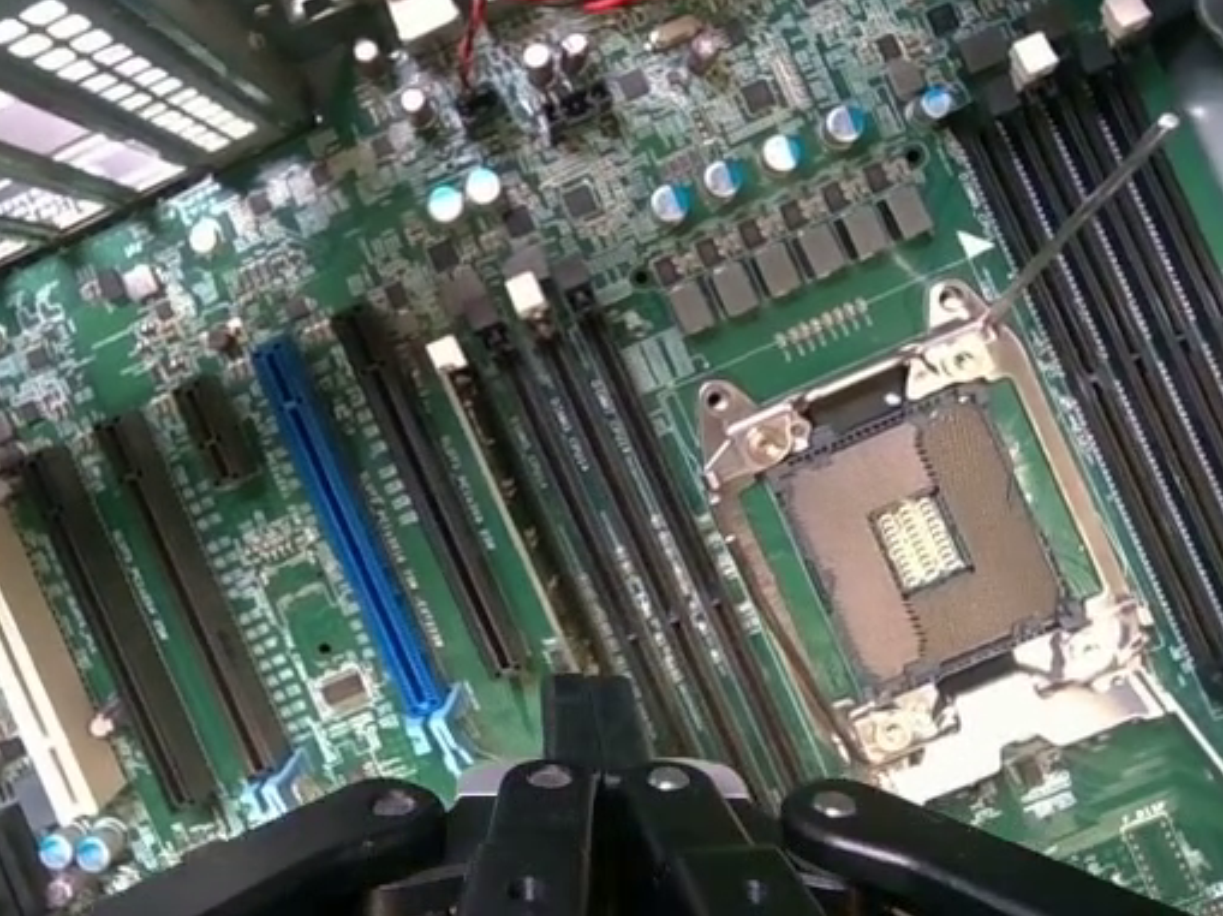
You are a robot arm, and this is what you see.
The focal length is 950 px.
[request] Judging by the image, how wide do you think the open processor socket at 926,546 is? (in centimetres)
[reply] 8
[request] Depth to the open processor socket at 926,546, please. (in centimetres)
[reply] 21
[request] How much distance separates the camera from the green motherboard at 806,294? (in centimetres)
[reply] 21
